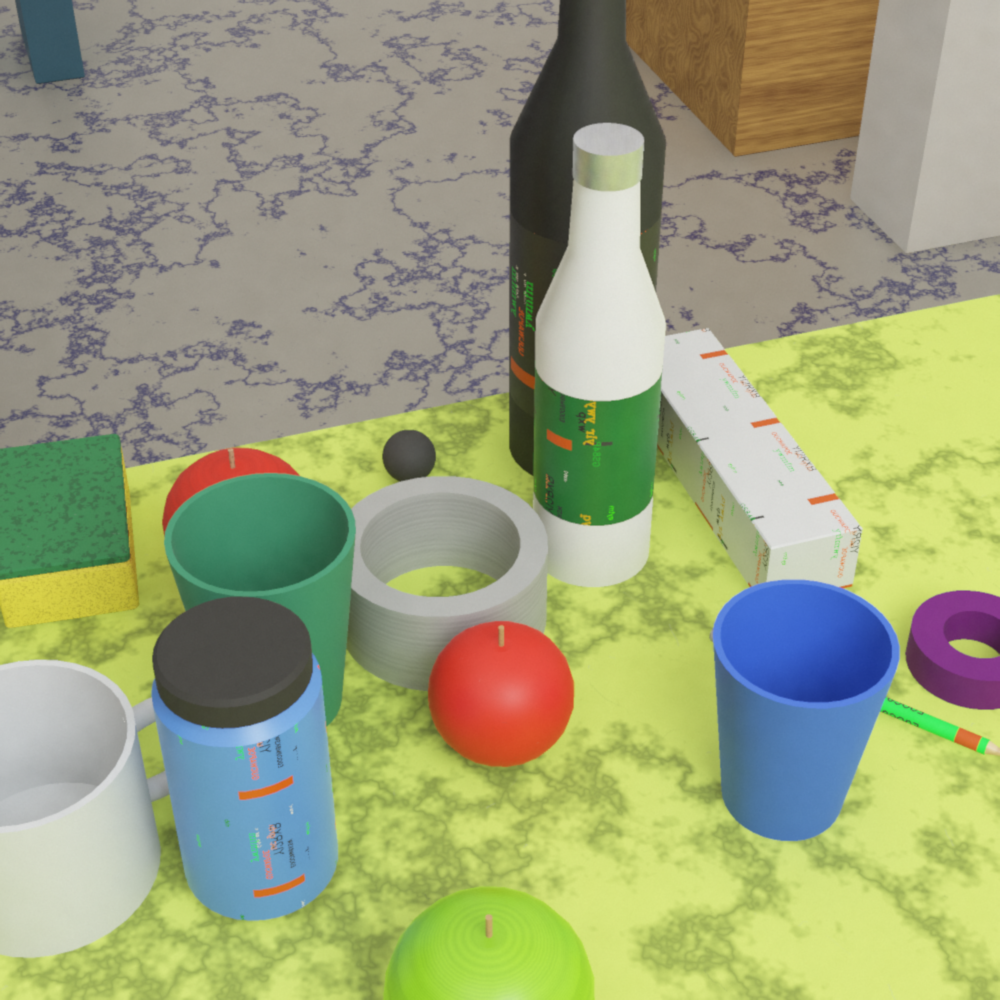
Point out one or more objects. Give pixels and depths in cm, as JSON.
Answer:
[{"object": "ball", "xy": [408, 455], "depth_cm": 87.8}, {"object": "mug", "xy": [93, 839], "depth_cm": 63.8}]

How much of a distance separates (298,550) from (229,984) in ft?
0.646

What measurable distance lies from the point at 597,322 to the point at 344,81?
2555mm

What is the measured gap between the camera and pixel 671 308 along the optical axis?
2.549m

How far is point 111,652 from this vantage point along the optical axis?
79.7 centimetres

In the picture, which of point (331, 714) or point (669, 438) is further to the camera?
point (669, 438)

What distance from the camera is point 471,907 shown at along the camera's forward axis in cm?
59.7

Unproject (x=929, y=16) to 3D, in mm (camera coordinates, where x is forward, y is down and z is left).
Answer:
(2463, -717, -637)

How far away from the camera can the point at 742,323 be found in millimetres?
2517

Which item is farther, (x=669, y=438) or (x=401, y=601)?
(x=669, y=438)

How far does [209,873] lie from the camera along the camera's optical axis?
65.7 cm

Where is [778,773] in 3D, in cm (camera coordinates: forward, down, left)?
(67.5, 11.1, -11.3)

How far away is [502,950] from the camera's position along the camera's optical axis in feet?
1.908

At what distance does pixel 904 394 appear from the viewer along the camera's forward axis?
961 mm

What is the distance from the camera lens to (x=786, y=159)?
9.589ft

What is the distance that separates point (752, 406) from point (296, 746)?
14.45 inches

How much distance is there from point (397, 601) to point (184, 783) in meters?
0.159

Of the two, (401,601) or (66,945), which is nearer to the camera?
(66,945)
